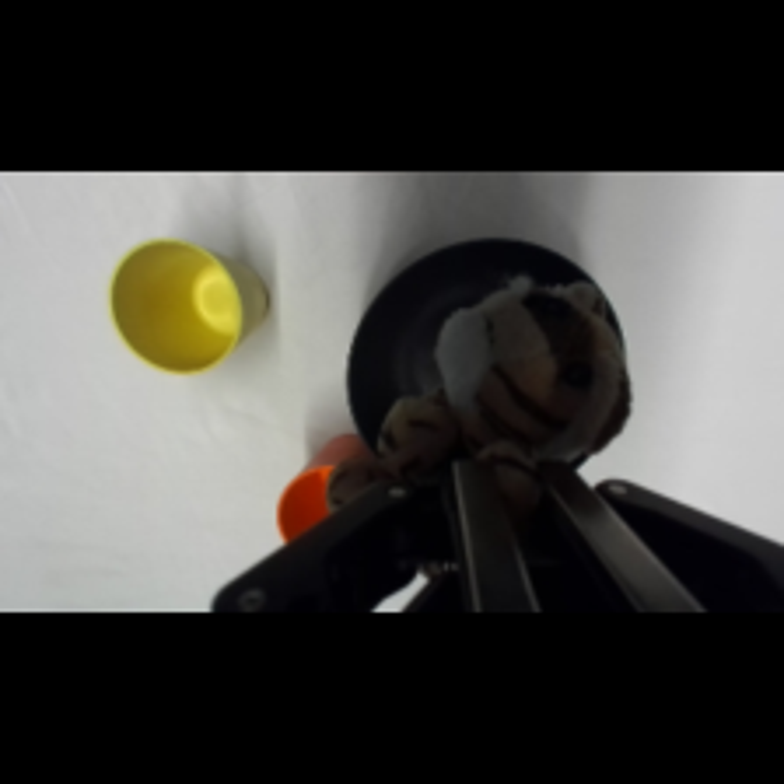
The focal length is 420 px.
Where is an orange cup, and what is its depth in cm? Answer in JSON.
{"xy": [302, 505], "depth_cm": 30.9}
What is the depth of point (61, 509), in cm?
37.9
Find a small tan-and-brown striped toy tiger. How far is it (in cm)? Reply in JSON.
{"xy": [530, 372], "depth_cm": 11.8}
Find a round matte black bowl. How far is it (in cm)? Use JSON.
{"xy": [393, 351], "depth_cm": 31.5}
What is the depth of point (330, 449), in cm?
31.6
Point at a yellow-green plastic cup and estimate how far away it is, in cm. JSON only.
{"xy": [176, 306], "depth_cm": 30.4}
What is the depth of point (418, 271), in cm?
26.0
